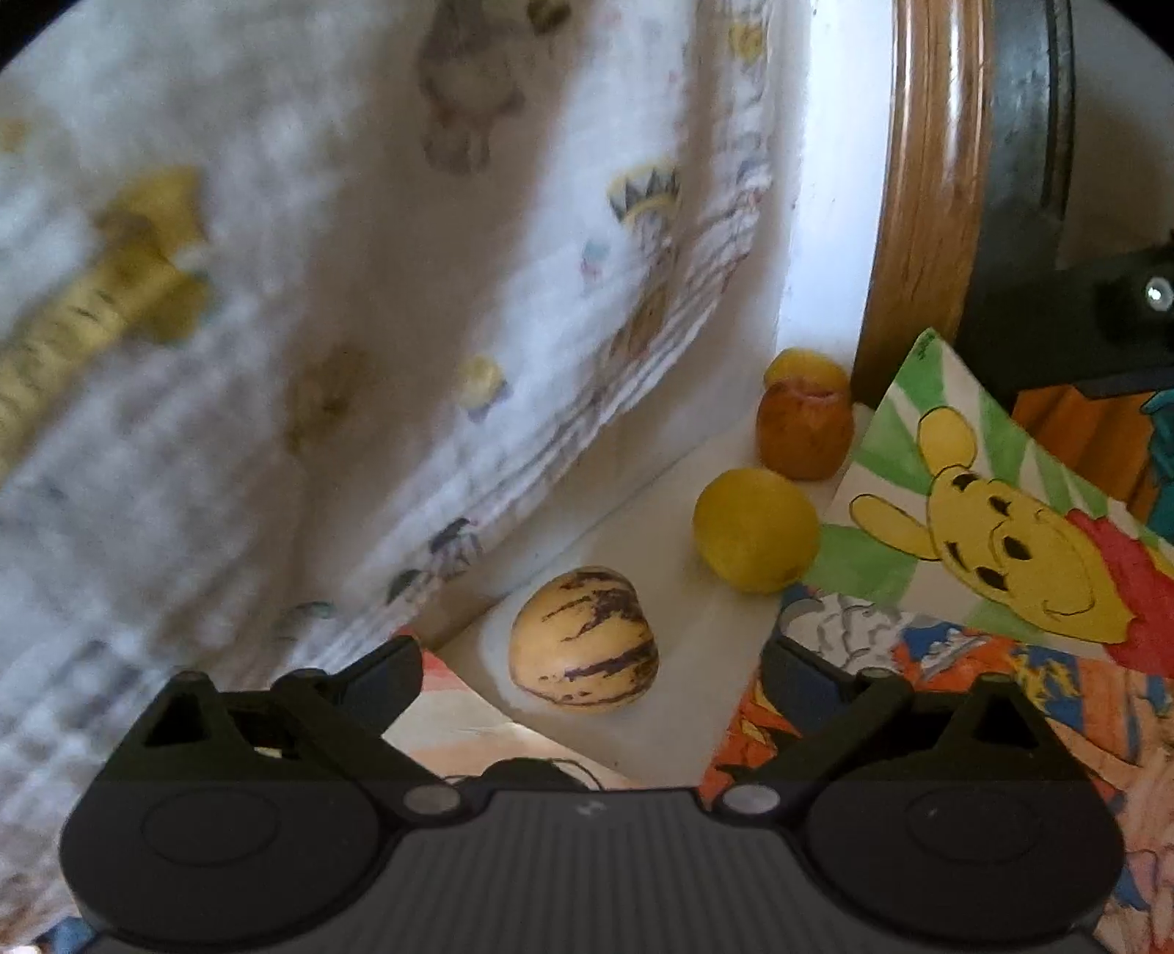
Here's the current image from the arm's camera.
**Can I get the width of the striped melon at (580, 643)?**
I'd say 2 inches.

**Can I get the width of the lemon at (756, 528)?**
I'd say 2 inches.

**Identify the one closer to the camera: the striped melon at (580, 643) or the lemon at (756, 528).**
The striped melon is the nearer one.

